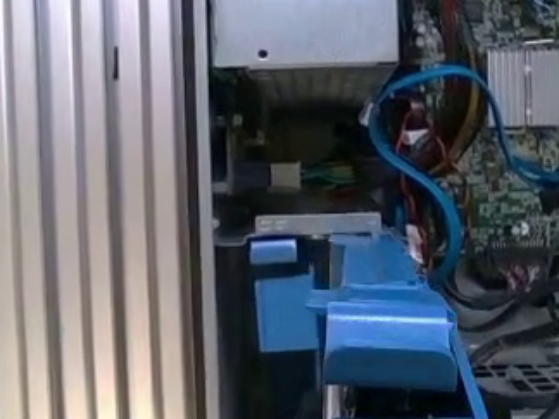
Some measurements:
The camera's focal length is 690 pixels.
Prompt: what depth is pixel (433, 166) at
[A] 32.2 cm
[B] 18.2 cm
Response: A

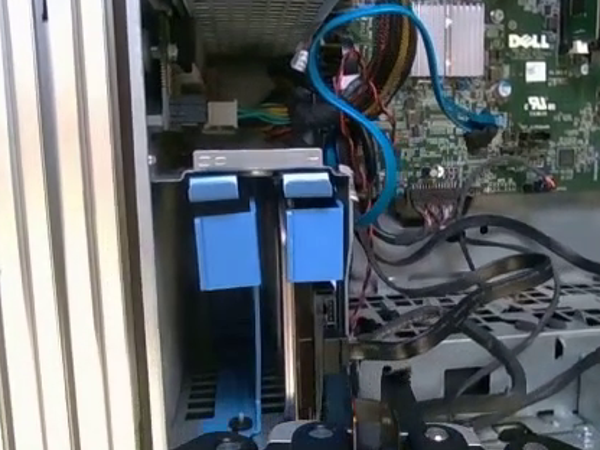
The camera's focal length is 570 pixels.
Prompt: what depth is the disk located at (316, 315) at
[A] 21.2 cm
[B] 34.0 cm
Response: A

